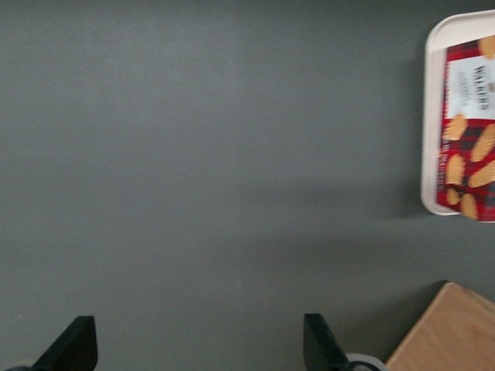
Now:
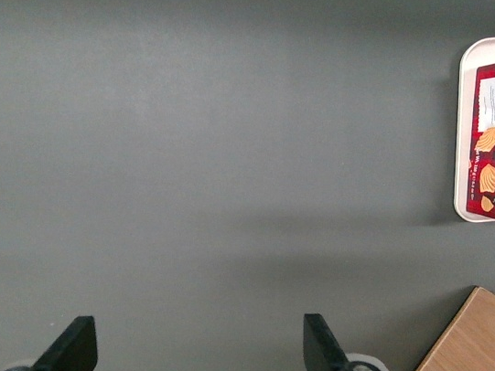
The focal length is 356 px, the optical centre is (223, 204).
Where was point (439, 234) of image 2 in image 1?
[407, 227]
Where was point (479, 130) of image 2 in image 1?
[448, 116]
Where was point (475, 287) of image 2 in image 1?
[446, 282]
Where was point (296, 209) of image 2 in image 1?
[255, 202]
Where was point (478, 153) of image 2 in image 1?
[447, 141]
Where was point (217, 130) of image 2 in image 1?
[169, 121]
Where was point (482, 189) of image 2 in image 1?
[449, 181]
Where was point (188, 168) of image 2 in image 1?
[141, 161]
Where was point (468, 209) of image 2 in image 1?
[436, 201]
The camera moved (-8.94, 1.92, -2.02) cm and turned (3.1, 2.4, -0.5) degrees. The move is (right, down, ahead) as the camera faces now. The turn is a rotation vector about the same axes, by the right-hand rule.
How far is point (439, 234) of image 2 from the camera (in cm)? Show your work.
Match in image 1: (407, 227)
Lens distortion: small
With the camera's turn undone = (407, 227) rotated by (-3.1, -2.4, 0.5) degrees = (389, 247)
Disparity in x = 389 − 439 = -50 px
Pixels from centre = 389 − 223 = 166 px
Depth = (focal length × move right − pixels from centre × move ahead) ÷ disparity = (356 × (-8.94) − 166 × (-2.02)) ÷ (-50) = (-3182.64 − (-335.32)) ÷ (-50) = -2847.32 ÷ (-50) = 56.9 cm
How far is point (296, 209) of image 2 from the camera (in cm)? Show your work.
Match in image 1: (255, 202)
Lens distortion: small
With the camera's turn undone = (255, 202) rotated by (-3.1, -2.4, 0.5) degrees = (240, 221)
Disparity in x = 240 − 296 = -56 px
Pixels from centre = 240 − 223 = 17 px
Depth = (focal length × move right − pixels from centre × move ahead) ÷ disparity = (356 × (-8.94) − 17 × (-2.02)) ÷ (-56) = (-3182.64 − (-34.34)) ÷ (-56) = -3148.3 ÷ (-56) = 56.2 cm
